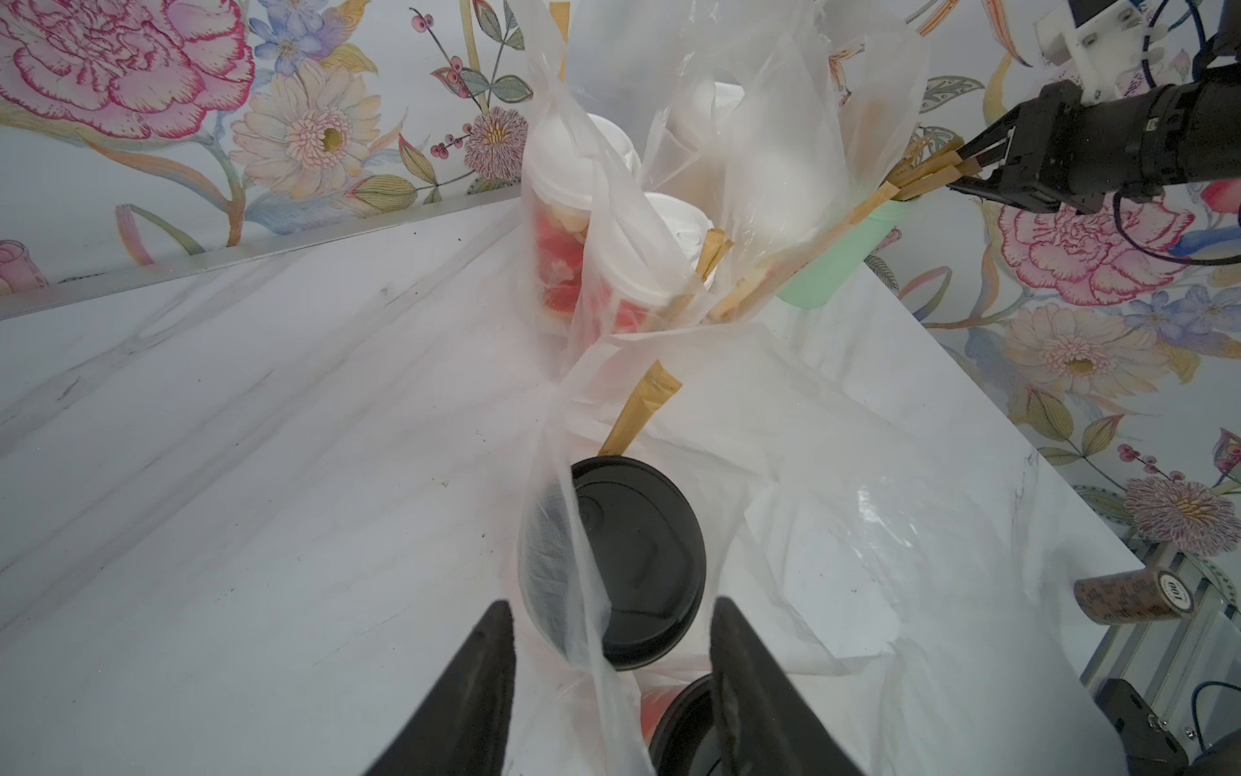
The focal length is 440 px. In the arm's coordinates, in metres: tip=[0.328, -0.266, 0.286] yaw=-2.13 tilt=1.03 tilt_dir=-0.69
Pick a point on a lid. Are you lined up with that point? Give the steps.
Lid: at (640, 521)
Going straight down, the gripper lands at: (535, 651)
Error right in the picture ≈ 0.033 m
Error up in the picture ≈ 0.047 m
Picture right, in the arm's axes = (cos(yaw), sin(yaw)) = (cos(-2.13), sin(-2.13)) = (-0.531, -0.848)
Picture up, in the arm's axes = (-sin(yaw), cos(yaw)) = (0.848, -0.531)
Move = error right * picture right + error up * picture up = 0.033 * (-0.531, -0.848) + 0.047 * (0.848, -0.531) = (0.022, -0.053) m
Target = tip + move = (0.328, -0.266) + (0.022, -0.053) = (0.350, -0.319) m
Distance to move = sqrt(0.022^2 + (-0.053)^2) = 0.057 m
Lined up (within 0.02 m)? 0.057 >= 0.02, so no
